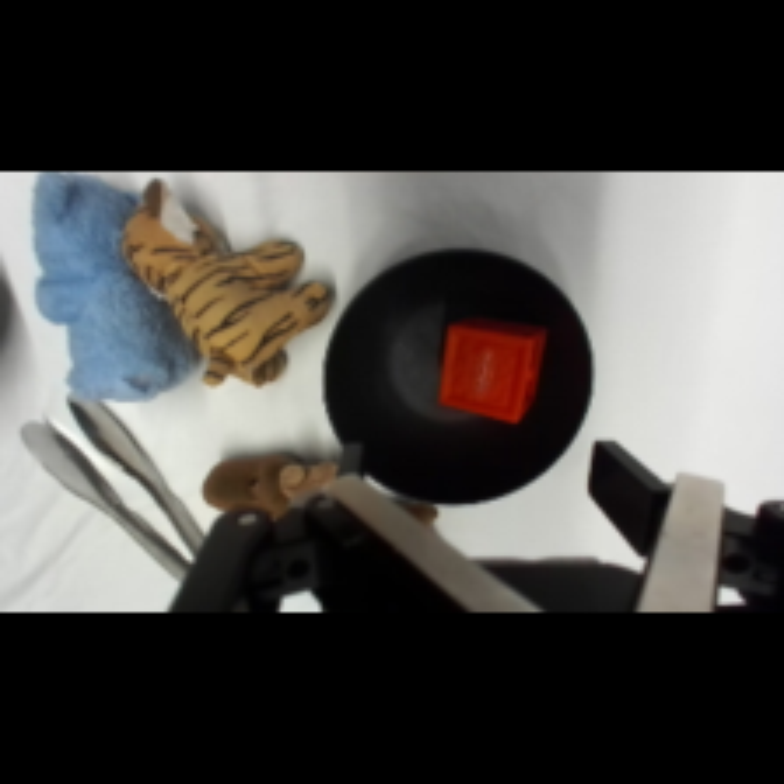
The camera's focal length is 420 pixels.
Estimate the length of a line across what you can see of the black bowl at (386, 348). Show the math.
Physical size ~ 17.3 cm
Opposite edges: (327, 378), (589, 378)
Apparent size = 589 - 327 = 262 px
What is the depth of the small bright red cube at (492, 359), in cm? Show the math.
Physical size ~ 6.2 cm
Opposite edges: (485, 414), (498, 324)
Apparent size = sqrt((498 - 485)**2 + (414 - 324)**2) = 91 px
Distance = focal length * physical size / apparent size = 420 * 6.2 / 91 = 28.6 cm
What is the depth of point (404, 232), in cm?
30.2
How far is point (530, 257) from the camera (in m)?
0.304
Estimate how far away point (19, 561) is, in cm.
40.4
